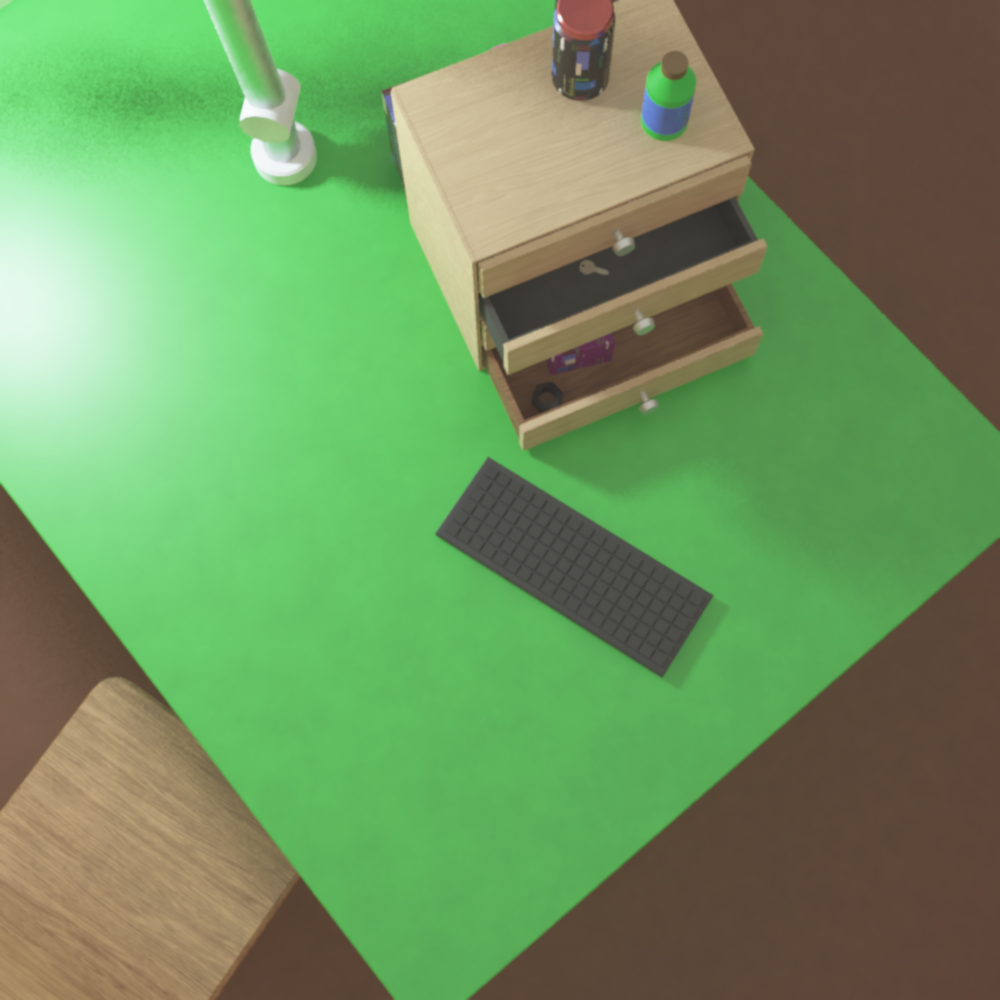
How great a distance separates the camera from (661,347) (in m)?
2.041

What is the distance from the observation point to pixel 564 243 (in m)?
1.742

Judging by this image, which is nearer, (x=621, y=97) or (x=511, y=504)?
(x=621, y=97)

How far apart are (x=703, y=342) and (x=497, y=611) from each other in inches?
18.82

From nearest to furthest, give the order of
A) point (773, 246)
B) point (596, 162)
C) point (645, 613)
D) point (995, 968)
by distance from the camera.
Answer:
1. point (596, 162)
2. point (645, 613)
3. point (773, 246)
4. point (995, 968)

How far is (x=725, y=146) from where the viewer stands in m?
1.752

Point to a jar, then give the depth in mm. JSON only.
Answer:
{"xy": [582, 47], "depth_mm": 1658}

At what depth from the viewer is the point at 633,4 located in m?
1.809

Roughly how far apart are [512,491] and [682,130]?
0.527m

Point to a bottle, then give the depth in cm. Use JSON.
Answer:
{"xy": [668, 97], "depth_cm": 166.9}

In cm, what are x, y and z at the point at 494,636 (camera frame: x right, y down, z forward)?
(-0.7, 18.1, 193.6)

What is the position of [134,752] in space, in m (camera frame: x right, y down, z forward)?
(-0.570, 0.394, 2.277)

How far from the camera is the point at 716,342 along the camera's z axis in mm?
1977

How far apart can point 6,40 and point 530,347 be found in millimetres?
1016

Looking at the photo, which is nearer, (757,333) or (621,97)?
(621,97)

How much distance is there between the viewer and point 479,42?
86.33 inches

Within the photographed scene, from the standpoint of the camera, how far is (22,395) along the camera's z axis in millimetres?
2040

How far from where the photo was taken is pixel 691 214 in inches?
75.24

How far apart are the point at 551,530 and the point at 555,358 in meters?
0.233
